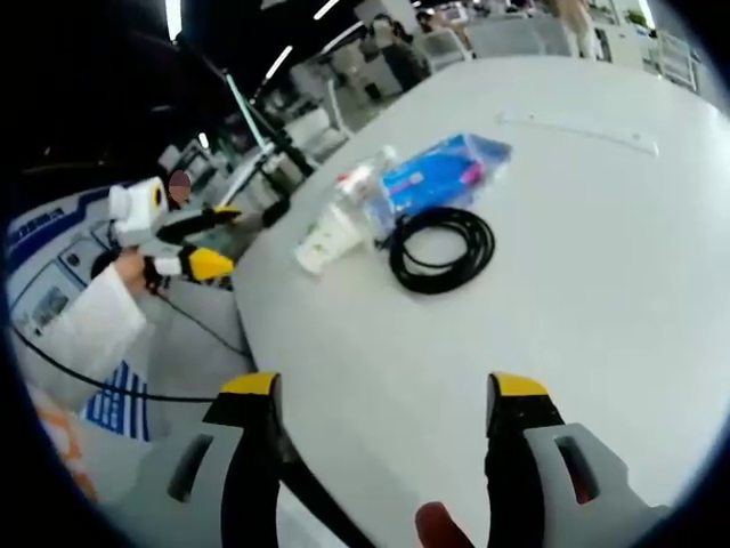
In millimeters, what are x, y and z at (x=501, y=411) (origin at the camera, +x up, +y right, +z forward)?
(-51, 43, 66)

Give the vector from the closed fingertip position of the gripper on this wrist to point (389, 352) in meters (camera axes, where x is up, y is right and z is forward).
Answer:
(-0.027, -0.001, 0.095)

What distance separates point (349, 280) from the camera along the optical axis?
308 millimetres

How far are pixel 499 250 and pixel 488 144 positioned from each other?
0.16m

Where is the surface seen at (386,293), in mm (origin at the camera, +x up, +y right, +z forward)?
(-30, 8, 265)

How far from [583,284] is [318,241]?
0.977ft

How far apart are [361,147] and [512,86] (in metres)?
0.42

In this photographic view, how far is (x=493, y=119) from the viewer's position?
1.148 feet

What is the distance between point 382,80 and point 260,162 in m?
3.98

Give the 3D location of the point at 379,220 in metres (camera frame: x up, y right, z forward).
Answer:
(0.060, 0.001, 0.314)

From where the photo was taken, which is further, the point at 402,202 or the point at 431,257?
the point at 402,202

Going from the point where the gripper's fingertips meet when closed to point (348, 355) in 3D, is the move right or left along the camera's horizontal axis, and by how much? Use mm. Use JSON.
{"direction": "left", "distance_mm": 43}

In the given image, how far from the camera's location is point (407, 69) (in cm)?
261.7

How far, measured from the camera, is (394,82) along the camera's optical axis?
3.18 metres

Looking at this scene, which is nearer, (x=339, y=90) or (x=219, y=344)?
(x=219, y=344)

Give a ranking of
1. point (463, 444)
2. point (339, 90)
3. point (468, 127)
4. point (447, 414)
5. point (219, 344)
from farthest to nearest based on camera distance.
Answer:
point (339, 90)
point (468, 127)
point (219, 344)
point (447, 414)
point (463, 444)

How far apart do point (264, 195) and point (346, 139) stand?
2.437 feet

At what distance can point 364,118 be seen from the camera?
3.26 m

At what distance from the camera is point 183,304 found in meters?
0.35

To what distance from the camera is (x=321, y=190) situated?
52.7 cm

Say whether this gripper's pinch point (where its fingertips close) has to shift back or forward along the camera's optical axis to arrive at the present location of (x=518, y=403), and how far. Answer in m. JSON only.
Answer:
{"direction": "back", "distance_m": 0.062}

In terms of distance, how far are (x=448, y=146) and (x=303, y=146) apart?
1.81 m

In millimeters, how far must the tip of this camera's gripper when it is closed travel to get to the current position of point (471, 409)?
87

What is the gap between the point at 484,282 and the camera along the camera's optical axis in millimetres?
211

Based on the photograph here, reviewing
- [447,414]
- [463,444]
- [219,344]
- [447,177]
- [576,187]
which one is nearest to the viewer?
[463,444]

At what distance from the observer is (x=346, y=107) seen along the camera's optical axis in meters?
3.70

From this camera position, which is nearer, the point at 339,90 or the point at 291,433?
the point at 291,433
